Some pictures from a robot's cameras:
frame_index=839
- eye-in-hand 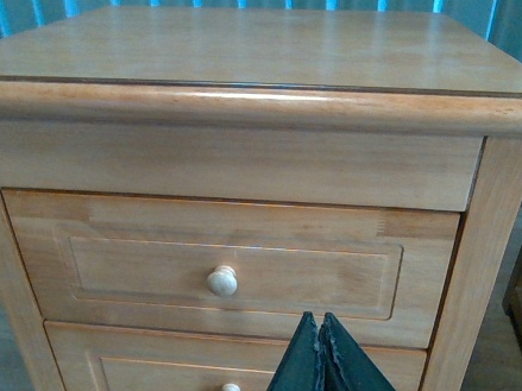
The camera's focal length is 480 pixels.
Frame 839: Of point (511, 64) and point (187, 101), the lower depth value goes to point (187, 101).
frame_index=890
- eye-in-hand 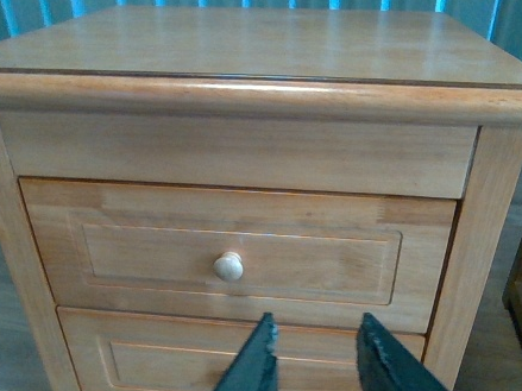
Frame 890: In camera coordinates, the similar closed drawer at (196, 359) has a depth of 49.5 centimetres.
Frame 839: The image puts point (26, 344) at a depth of 47.5 centimetres.
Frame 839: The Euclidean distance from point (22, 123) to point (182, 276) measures 17.4 centimetres.
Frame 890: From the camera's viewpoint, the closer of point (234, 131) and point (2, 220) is point (234, 131).
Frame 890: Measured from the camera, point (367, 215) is 38.6 centimetres away.
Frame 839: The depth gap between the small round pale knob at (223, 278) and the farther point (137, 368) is 9.2 centimetres.
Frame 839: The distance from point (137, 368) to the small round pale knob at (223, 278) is 17.3 centimetres.
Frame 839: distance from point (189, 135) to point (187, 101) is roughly 2.9 centimetres
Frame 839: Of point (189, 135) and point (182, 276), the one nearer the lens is point (189, 135).
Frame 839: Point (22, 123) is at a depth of 35.0 centimetres.
